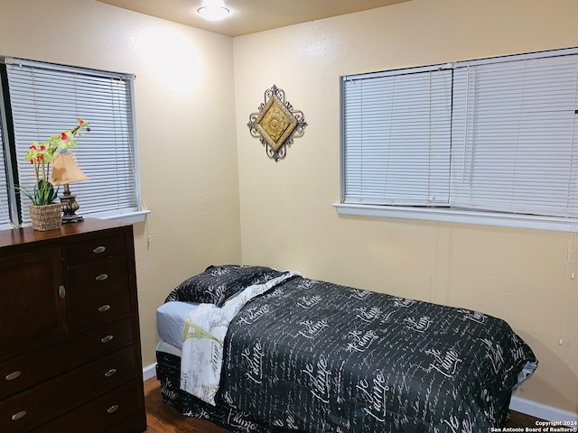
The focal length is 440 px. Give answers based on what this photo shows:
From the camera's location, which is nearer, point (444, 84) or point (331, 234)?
point (444, 84)

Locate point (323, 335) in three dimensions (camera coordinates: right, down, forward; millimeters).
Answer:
(182, 621, 2307)

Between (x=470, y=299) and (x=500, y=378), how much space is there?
69cm

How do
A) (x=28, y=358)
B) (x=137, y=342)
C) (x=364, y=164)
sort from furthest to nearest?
(x=364, y=164)
(x=137, y=342)
(x=28, y=358)

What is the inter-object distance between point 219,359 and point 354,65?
2.10 metres

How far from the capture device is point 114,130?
2.85 metres

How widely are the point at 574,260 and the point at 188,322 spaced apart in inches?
87.1

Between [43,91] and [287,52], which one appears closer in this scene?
[43,91]

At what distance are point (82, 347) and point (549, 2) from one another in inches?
118

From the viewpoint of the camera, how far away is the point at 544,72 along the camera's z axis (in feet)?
7.88

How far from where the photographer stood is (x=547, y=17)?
2346 mm

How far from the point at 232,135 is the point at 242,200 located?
0.55m

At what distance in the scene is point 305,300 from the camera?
276 centimetres

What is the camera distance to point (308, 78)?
3.26 m

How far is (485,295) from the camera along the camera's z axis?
2717 millimetres

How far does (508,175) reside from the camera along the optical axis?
2580 millimetres

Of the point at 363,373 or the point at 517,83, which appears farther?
the point at 517,83

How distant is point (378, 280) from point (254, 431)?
1.31m

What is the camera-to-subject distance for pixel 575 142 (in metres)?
2.36

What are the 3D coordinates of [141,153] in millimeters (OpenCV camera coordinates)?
(-1004, -427, 3002)

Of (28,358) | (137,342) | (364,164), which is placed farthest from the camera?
(364,164)

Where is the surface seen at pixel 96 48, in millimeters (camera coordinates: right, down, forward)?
(-1173, -1025, 2686)

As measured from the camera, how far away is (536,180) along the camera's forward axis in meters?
2.50
